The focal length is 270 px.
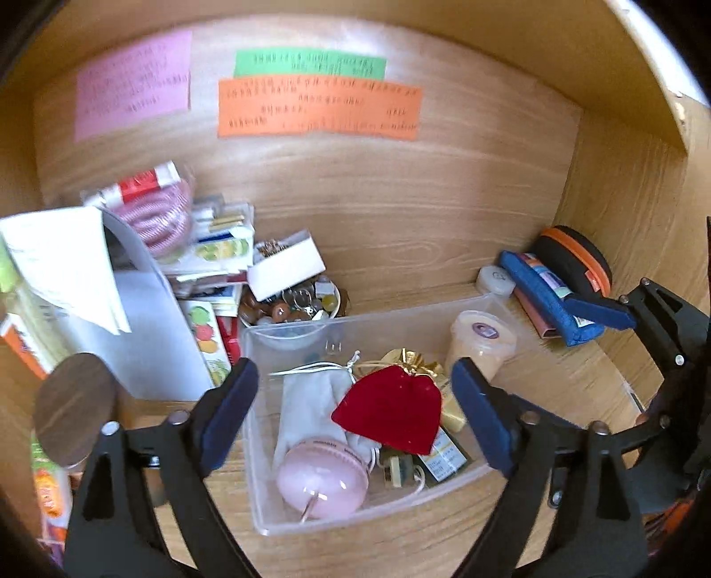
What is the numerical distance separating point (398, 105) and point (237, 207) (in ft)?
0.637

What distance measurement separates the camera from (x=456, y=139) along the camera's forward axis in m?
0.272

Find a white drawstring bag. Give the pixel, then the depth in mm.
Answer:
(307,400), 192 mm

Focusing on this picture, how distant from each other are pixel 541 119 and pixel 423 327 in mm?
345

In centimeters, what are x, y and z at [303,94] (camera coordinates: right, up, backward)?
(-4.9, 18.1, -20.6)

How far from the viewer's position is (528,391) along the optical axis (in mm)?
257

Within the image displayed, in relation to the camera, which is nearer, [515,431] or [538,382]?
[515,431]

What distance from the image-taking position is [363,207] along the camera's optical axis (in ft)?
0.980

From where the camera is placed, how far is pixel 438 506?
164 millimetres

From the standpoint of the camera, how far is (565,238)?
326mm

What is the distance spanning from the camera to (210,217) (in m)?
0.206

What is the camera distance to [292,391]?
0.208 metres

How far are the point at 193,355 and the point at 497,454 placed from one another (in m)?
0.222

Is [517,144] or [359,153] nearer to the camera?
[359,153]

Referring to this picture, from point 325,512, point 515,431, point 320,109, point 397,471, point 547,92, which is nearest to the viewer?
point 515,431

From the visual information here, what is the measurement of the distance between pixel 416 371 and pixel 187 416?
0.176 meters

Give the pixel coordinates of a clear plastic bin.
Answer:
(400, 502)

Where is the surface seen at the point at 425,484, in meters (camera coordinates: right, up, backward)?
(0.051, -0.143, -0.157)

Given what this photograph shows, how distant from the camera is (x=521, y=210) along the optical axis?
14.31 inches
